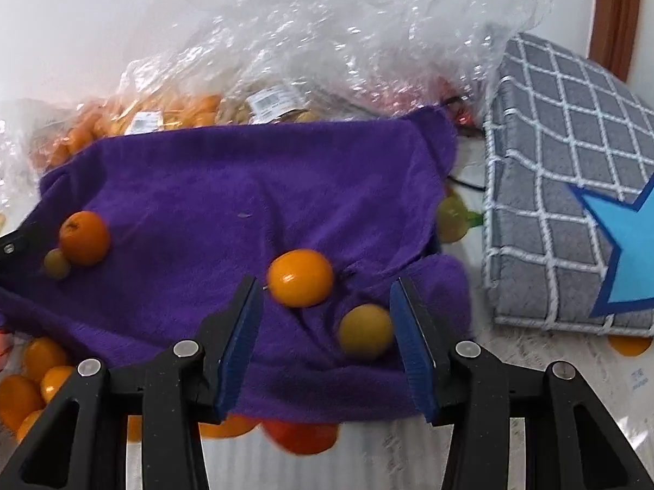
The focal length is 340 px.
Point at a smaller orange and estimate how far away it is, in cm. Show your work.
Pixel: (301, 278)
Endpoints: (266, 278), (334, 278)
Size in pixels = 334 − 266 = 68 px
Actual size ≈ 3.5 cm
Distance = focal length × actual size / size in pixels = 340 × 3.5 / 68 = 17.5 cm
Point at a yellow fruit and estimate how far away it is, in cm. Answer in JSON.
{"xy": [366, 330], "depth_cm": 14.0}
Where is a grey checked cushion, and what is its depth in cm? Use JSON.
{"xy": [603, 200], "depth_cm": 18.5}
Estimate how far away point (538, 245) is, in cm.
16.8
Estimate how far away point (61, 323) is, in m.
0.132
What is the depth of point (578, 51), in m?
0.374
